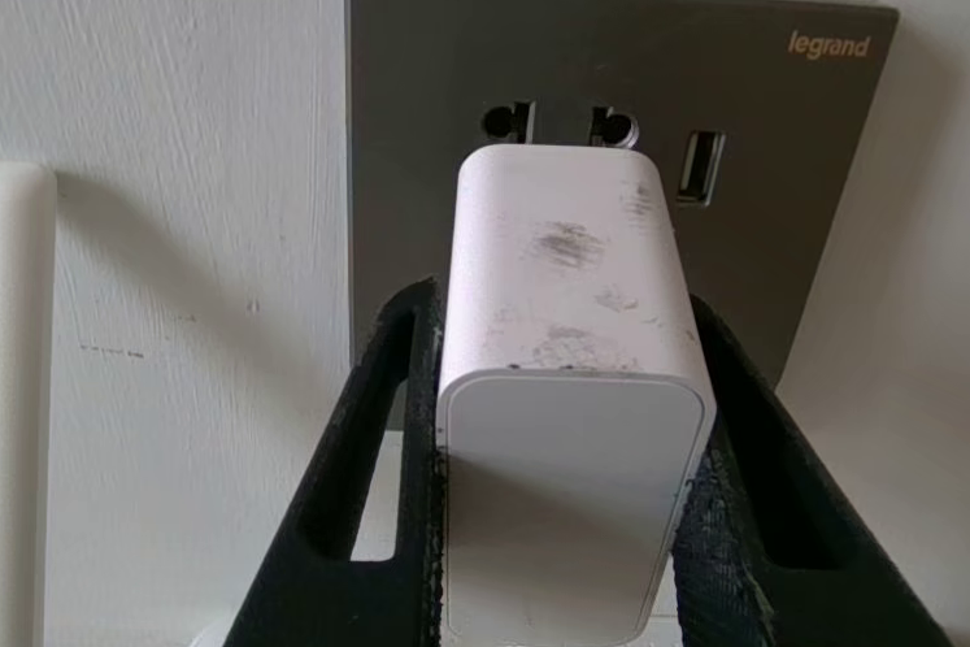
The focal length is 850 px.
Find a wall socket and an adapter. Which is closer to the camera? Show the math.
Wall socket: at (783, 207), depth ≈ 15.0 cm
Adapter: at (570, 387), depth ≈ 9.3 cm
Comparison: 9.3 < 15.0
Closer: adapter
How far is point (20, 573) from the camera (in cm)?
14.8
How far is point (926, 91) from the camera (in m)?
0.15
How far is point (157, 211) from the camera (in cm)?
15.7
